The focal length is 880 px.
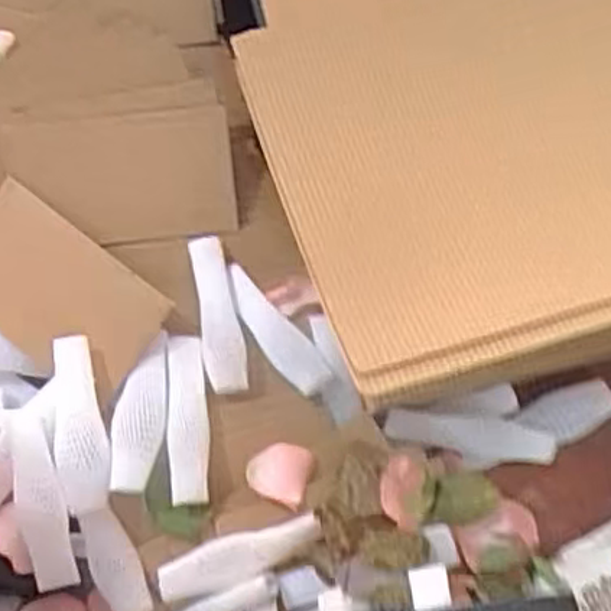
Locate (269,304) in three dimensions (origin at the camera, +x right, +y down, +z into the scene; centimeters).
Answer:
(-2.2, -0.1, 54.1)

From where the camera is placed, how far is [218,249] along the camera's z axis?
0.556 metres

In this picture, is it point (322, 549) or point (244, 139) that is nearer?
point (322, 549)

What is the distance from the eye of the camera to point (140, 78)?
22.00 inches

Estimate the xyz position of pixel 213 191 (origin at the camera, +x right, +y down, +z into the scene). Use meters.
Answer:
(-0.058, -0.072, 0.557)

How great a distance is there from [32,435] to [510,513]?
0.285 metres

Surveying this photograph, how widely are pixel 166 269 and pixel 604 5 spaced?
0.329m

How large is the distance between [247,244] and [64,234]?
0.113m

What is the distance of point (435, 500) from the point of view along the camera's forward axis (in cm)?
51.6

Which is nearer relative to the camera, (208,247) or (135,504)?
(135,504)

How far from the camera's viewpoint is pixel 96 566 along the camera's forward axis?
48.5cm

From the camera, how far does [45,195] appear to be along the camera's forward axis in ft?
1.813

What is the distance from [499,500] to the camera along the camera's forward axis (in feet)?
1.740

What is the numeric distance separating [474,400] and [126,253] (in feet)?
0.780

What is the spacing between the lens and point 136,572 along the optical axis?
489 millimetres

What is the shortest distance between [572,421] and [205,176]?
27.4cm

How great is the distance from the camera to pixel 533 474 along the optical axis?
548 mm

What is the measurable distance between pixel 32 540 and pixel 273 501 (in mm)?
135

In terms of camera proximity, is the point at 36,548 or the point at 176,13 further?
the point at 176,13

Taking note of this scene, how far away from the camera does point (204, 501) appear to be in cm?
50.2

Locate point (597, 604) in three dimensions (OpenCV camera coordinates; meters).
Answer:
(0.168, 0.172, 0.514)
